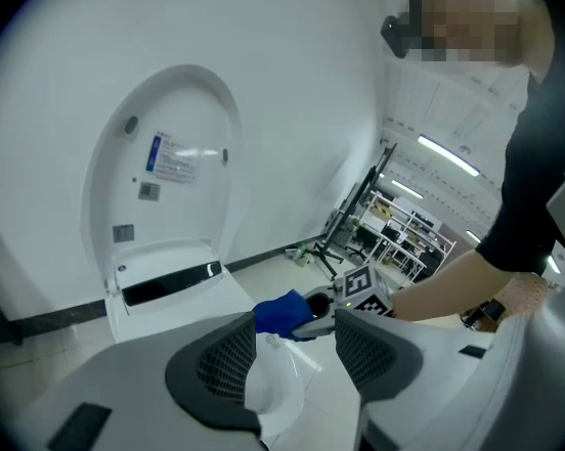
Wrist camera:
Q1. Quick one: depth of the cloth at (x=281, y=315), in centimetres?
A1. Seen from the camera, the cloth at (x=281, y=315) lies at a depth of 26.9 centimetres.

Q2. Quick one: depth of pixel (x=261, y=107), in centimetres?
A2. Seen from the camera, pixel (x=261, y=107) lies at a depth of 64.5 centimetres.

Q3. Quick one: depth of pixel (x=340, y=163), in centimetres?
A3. Seen from the camera, pixel (x=340, y=163) lies at a depth of 187.2 centimetres.

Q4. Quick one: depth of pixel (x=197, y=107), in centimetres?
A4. Seen from the camera, pixel (x=197, y=107) lies at a depth of 32.6 centimetres.

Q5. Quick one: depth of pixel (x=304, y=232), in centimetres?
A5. Seen from the camera, pixel (x=304, y=232) lies at a depth of 227.4 centimetres.

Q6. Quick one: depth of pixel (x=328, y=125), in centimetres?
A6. Seen from the camera, pixel (x=328, y=125) lies at a depth of 117.2 centimetres.

